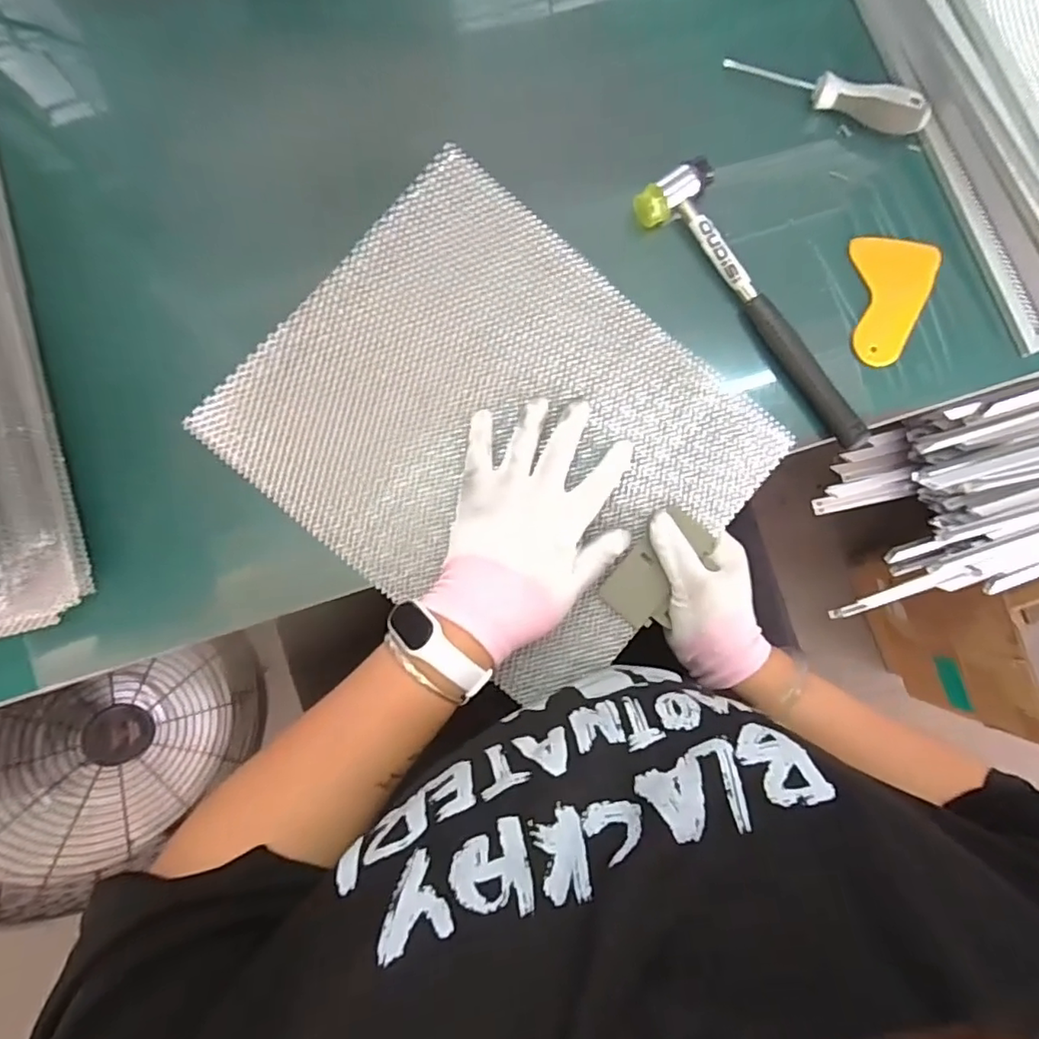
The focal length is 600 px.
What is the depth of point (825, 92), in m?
0.442
